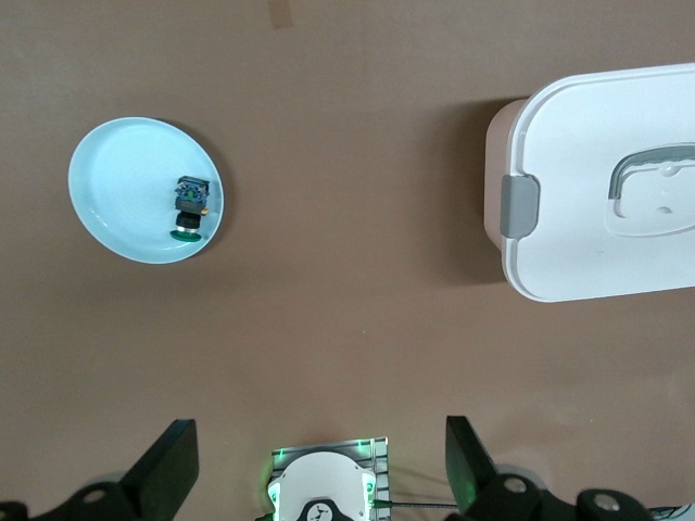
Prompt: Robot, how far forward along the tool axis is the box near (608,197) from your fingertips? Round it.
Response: Approximately 27 cm.

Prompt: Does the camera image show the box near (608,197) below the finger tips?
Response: No.

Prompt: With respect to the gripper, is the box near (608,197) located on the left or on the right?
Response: Should be right.

